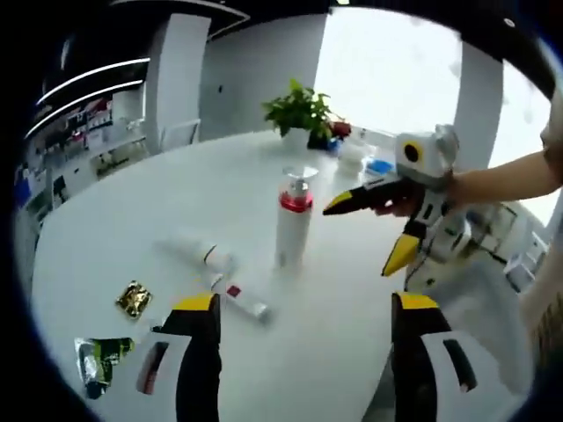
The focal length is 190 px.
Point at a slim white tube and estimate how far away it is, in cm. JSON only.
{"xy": [239, 297], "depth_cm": 22.0}
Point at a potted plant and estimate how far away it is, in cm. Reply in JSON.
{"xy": [300, 112], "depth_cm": 81.5}
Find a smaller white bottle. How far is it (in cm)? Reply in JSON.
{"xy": [198, 251], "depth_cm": 27.8}
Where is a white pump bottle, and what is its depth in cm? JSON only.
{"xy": [292, 224], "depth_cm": 24.6}
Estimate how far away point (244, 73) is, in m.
2.131
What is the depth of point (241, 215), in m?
0.417
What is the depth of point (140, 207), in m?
0.381
